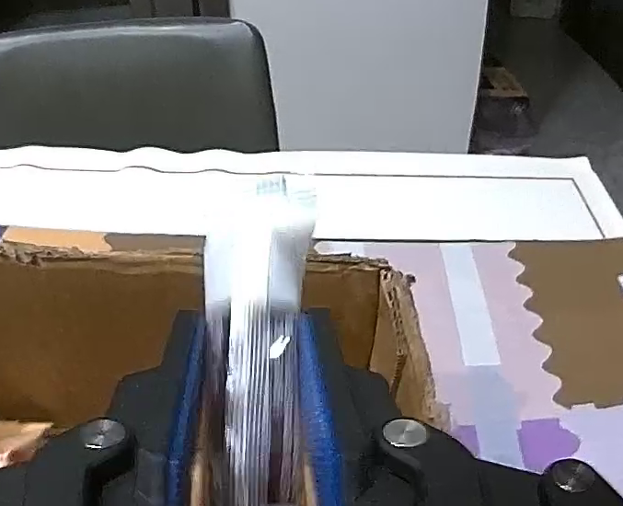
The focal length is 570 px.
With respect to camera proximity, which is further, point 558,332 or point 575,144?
point 575,144

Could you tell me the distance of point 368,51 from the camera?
1256mm

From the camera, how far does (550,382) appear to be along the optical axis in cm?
34.5

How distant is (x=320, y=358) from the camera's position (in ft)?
0.350

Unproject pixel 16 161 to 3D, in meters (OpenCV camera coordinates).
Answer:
(-0.310, -0.090, 0.535)

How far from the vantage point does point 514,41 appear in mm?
2801

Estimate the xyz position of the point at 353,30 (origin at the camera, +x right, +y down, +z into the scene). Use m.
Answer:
(0.103, -0.499, 1.219)

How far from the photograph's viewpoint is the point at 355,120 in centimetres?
137.4

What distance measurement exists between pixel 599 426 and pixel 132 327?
28.2cm

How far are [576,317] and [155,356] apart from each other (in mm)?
300

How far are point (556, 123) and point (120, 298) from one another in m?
2.254

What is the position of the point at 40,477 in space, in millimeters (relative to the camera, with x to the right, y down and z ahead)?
(-36, 32, 68)

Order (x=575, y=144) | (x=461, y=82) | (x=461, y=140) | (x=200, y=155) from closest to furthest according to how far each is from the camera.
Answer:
(x=200, y=155)
(x=461, y=82)
(x=461, y=140)
(x=575, y=144)

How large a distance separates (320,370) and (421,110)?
1.335 meters

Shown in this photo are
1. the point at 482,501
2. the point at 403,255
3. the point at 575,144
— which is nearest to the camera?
the point at 482,501

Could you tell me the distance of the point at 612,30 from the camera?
246.9 centimetres

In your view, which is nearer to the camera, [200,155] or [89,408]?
[89,408]

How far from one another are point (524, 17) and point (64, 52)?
3232 millimetres

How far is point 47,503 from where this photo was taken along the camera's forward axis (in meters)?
0.064

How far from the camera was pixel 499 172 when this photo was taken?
20.94 inches

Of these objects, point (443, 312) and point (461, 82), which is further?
point (461, 82)

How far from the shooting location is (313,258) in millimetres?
209

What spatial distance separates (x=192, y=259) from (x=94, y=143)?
0.427 metres
